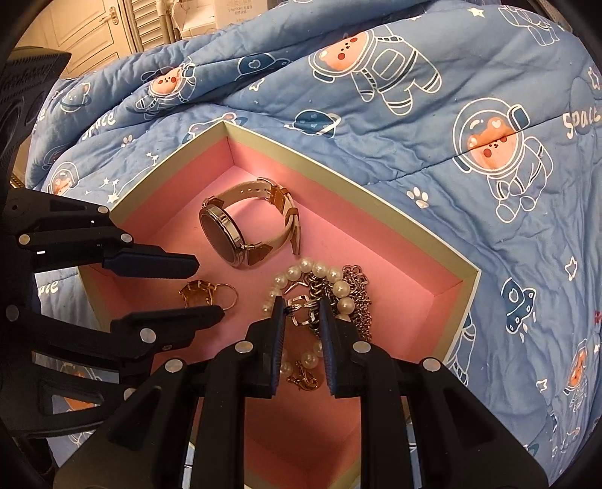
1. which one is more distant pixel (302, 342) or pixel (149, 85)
Comparing pixel (149, 85) and pixel (302, 342), the more distant object is pixel (149, 85).
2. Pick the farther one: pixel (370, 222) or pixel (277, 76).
Between pixel (370, 222) and pixel (277, 76), the object deeper in the scene is pixel (277, 76).
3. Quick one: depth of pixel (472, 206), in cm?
From the look of it, pixel (472, 206) is 15 cm from the camera.
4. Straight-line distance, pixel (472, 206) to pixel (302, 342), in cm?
The segment joining pixel (472, 206) and pixel (302, 342) has a length of 17 cm.
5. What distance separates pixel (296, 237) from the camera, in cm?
The camera's distance to pixel (296, 237) comes out to 14 cm.
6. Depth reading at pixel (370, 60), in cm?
Seen from the camera, pixel (370, 60) lies at a depth of 13 cm.
